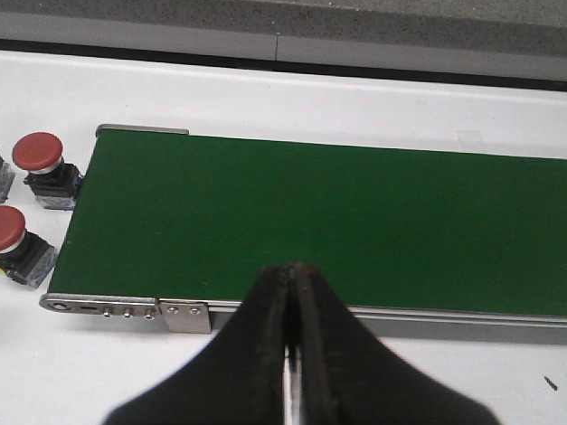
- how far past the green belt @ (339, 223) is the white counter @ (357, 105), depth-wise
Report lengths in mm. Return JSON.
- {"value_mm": 160}
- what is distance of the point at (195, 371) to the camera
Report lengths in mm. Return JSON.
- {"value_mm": 66}
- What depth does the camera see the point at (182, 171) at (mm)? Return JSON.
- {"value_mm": 369}
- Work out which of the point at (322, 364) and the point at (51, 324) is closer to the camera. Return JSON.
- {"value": "point at (322, 364)"}
